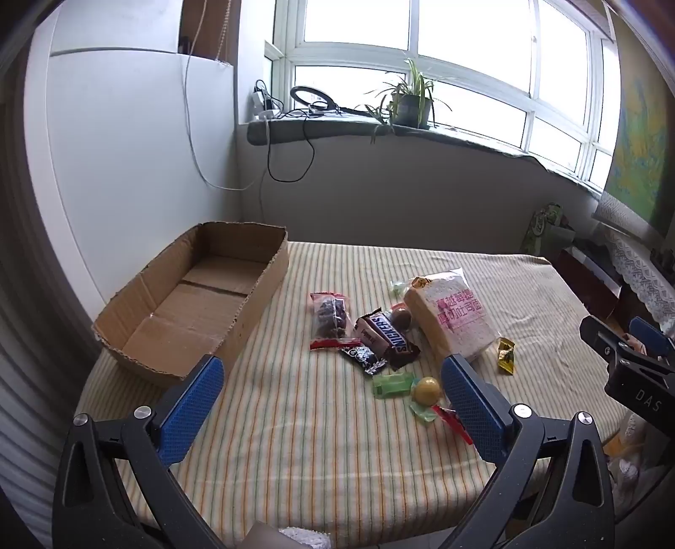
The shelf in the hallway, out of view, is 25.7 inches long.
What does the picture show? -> A robot gripper with blue pads reaches over a striped cloth holding an open cardboard box and a pile of wrapped snacks and other small items, with a bright window behind.
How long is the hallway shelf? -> The hallway shelf is 25.7 inches long.
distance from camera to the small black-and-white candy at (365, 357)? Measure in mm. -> 264 mm
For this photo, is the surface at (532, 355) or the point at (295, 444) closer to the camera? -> The point at (295, 444)
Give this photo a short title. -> Gripper over a snack-strewn table
